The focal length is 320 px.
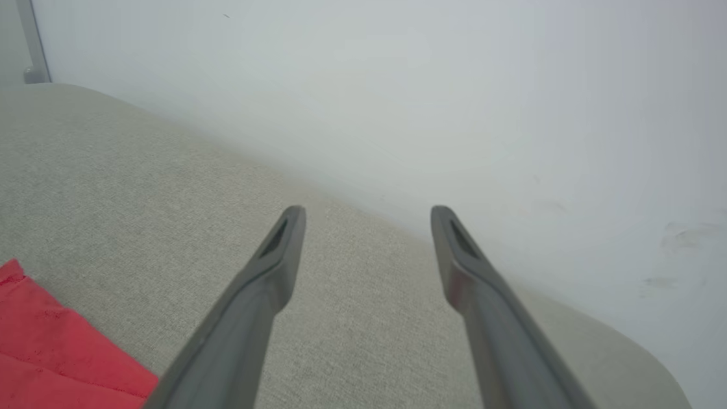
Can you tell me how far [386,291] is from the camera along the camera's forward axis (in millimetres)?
348

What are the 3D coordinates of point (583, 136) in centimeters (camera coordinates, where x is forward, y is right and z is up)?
(44.5, 31.5, 9.7)

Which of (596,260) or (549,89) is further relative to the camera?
(596,260)

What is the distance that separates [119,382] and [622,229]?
25.11 inches

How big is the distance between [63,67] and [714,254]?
56.00 inches

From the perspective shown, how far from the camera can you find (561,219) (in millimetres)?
510

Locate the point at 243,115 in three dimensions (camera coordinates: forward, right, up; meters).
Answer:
(0.640, -0.244, 0.182)

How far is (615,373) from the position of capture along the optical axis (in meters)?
0.350

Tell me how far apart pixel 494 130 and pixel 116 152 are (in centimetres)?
53.5

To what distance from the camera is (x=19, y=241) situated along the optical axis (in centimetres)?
27.4

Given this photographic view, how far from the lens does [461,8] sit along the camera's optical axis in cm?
42.6

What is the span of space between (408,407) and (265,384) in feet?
0.378

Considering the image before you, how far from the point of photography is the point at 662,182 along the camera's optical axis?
0.434 meters

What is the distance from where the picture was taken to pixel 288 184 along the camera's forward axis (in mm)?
470

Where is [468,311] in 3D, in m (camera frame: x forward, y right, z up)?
(0.079, 0.026, -0.027)

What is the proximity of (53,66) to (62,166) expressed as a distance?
724 millimetres

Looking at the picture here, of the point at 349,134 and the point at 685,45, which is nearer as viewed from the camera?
the point at 685,45

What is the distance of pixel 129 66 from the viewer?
27.40 inches

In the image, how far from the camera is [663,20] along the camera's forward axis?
356 millimetres

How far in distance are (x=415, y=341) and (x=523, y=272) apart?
1.205 ft

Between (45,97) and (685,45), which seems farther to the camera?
(45,97)
